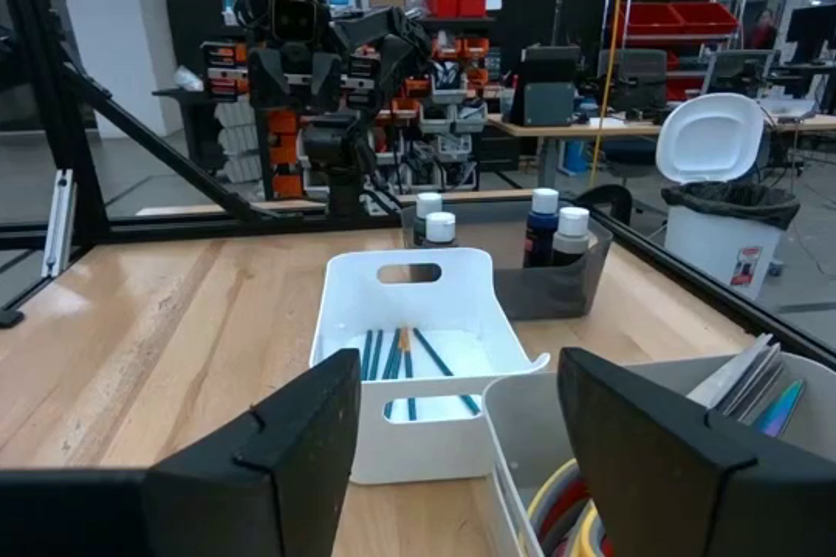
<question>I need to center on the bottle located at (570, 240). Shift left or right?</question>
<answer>right</answer>
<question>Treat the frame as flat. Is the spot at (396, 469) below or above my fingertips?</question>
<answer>below</answer>
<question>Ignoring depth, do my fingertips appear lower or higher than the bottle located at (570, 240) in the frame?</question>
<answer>lower</answer>
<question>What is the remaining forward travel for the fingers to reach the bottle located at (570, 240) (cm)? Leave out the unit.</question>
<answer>35.9</answer>
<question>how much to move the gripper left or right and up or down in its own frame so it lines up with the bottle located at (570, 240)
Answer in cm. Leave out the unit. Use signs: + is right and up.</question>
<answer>14.0, -7.4</answer>
